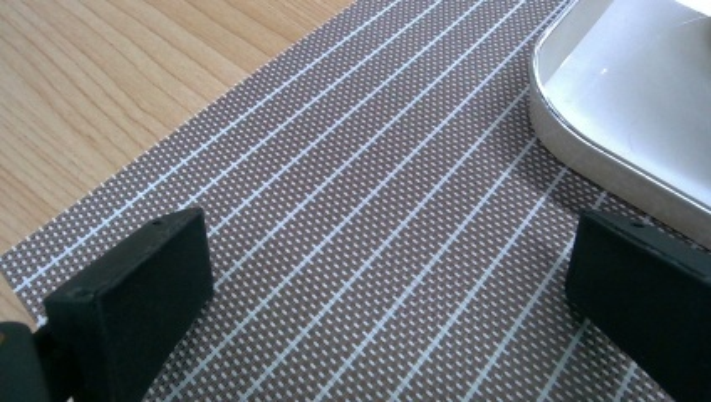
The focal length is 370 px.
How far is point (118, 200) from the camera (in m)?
0.107
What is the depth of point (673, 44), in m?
0.130
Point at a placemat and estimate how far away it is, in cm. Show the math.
Position in the image: (361, 218)
Opposite edges: (79, 201), (621, 201)
Size in pixels = 621 - 79 = 542 px
Actual size: about 15.9 cm
Depth = focal length * actual size / size in pixels = 370 * 15.9 / 542 = 10.9 cm
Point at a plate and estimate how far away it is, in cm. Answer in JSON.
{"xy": [621, 109], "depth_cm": 11.8}
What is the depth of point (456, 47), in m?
0.135
